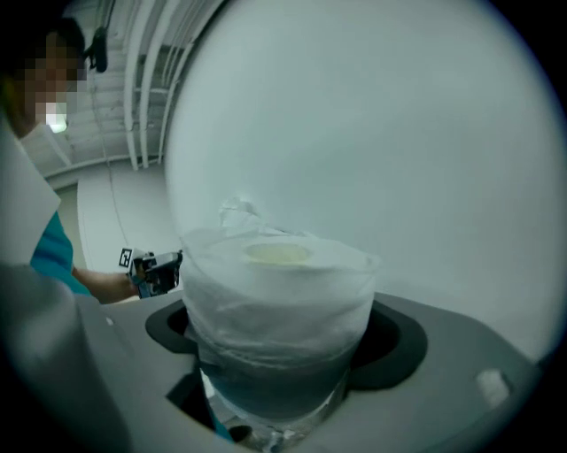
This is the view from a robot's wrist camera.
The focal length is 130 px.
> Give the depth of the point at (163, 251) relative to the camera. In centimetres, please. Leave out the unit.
158.6
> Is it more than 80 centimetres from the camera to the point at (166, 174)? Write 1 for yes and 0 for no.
1
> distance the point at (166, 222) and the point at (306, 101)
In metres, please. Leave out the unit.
2.422
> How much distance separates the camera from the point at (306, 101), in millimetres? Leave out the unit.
167
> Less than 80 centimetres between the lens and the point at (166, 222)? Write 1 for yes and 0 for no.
0
